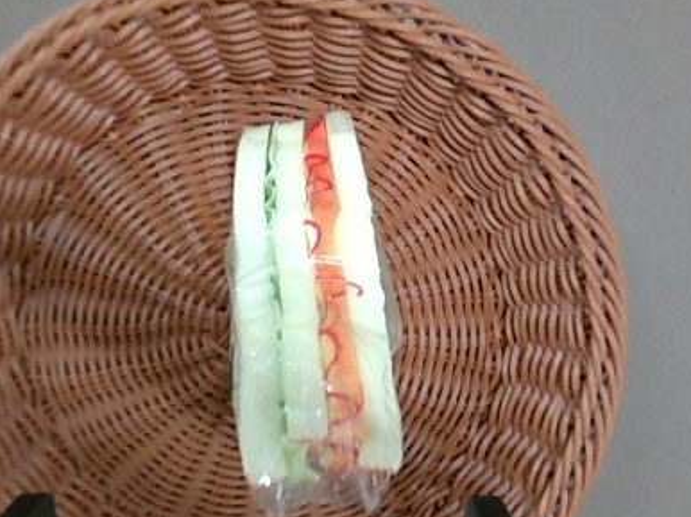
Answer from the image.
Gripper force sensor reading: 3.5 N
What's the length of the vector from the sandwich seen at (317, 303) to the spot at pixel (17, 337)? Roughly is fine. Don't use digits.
One hundred sixty-six millimetres.

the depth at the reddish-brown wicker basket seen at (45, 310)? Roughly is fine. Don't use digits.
Three hundred seven millimetres.

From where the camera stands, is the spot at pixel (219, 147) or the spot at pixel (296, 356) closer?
The spot at pixel (296, 356).

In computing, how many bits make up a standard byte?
Eight bits

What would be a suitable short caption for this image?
Wrapped sandwich in a wicker basket

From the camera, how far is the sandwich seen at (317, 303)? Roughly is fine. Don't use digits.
Two hundred seventeen millimetres.

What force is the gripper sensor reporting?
The gripper force sensor reports 3.5 N.

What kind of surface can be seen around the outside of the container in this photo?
It is a plain grey surface.

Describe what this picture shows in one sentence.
A plastic-wrapped sandwich with pale bread and green and orange-red filling layers lies in a round brown wicker basket, seen from above.

